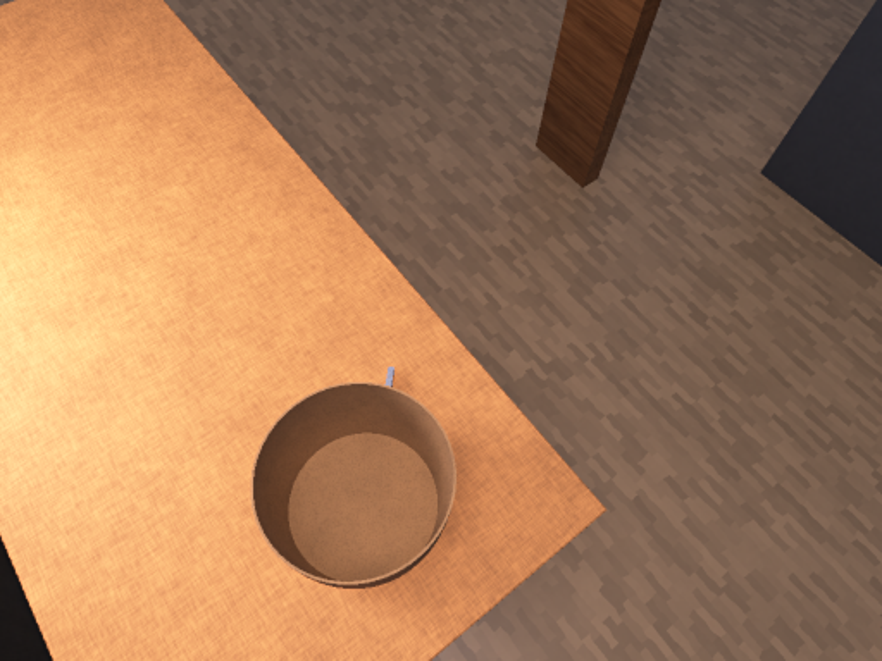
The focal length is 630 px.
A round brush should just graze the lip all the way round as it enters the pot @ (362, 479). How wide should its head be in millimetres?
roughly 205 mm
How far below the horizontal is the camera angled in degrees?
roughly 61 deg
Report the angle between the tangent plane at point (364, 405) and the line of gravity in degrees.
roughly 5 deg
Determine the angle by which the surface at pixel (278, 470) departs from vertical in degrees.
roughly 7 deg
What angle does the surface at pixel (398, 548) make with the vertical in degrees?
roughly 90 deg
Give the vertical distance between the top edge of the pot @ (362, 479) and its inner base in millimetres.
roughly 123 mm
